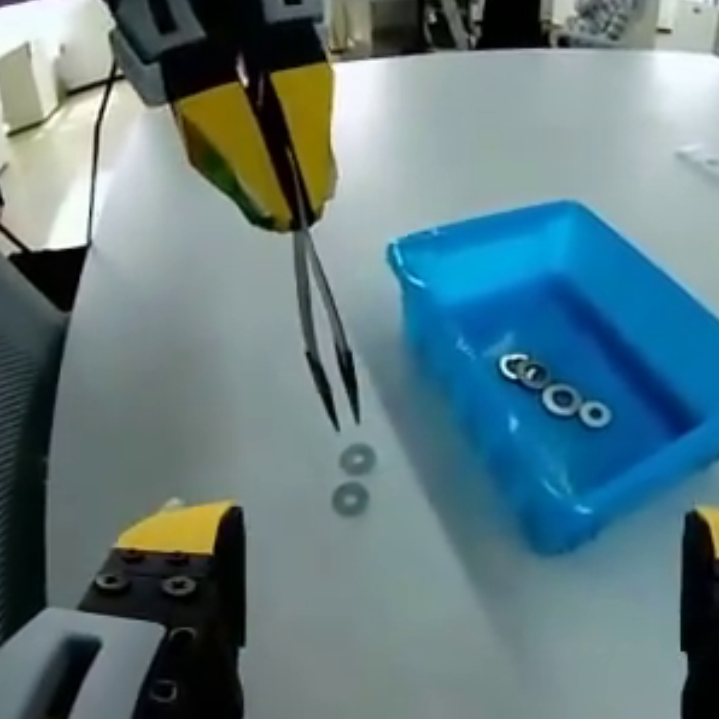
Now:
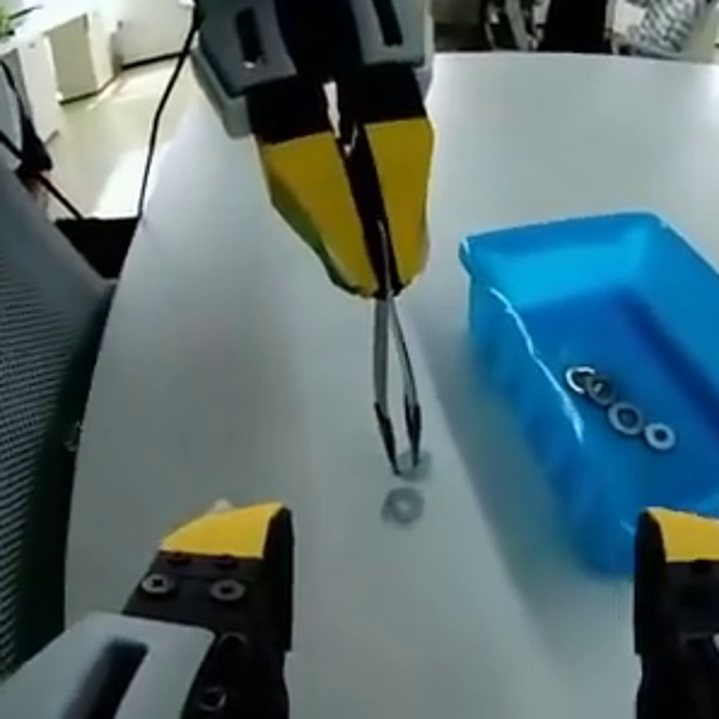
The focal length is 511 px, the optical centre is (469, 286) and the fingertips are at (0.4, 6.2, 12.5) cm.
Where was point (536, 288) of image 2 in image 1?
[466, 283]
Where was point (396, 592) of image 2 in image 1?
[349, 583]
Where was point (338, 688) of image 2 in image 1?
[300, 682]
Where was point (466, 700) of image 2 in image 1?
[425, 686]
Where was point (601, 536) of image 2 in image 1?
[544, 518]
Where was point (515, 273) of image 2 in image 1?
[444, 271]
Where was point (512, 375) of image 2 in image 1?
[446, 368]
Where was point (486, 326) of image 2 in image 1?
[418, 325]
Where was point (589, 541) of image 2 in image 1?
[532, 524]
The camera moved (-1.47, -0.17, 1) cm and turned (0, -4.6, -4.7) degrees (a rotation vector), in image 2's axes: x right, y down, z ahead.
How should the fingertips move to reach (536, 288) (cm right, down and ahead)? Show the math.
Same point in image 1: (466, 283)
Lens distortion: small
With the camera's turn undone = (466, 283) rotated by (0, 4.6, 4.7) degrees = (507, 284)
Disparity in x = 507 - 536 = -29 px
Pixels from centre = 507 - 469 = 38 px
Depth = (focal length * move right - pixels from centre * move ahead) / disparity = (511 * (-1.47) - 38 * 1) / (-29) = (-751.17 - 38) / (-29) = -789.17 / (-29) = 27.2 cm
Right of the camera = (x - centre x) * depth / focal length = (536 - 469) * 27.2 / 511 = 3.6 cm
Down from the camera = (y - centre y) * depth / focal length = (288 - 286) * 27.2 / 511 = 0.1 cm
From the fingertips = (right, down, depth) - fingertips = (3.6, 0.1, 27.2) - (0.4, 6.2, 12.5) = (3.2, -6.1, 14.7) cm
If I closed now, would that point be between the fingertips? no
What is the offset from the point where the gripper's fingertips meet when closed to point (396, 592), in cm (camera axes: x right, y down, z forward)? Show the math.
Same point in image 1: (349, 583)
Lens distortion: too large to triangulate
Estimated depth: about 16.3 cm
Right of the camera: about -2.7 cm
Down from the camera: about 11.3 cm
From the fingertips = (right, down, depth) - fingertips = (-2.7, 11.3, 16.3) - (0.4, 6.2, 12.5) = (-3.1, 5.1, 3.8) cm
If I closed now, would that point be between the fingertips? no
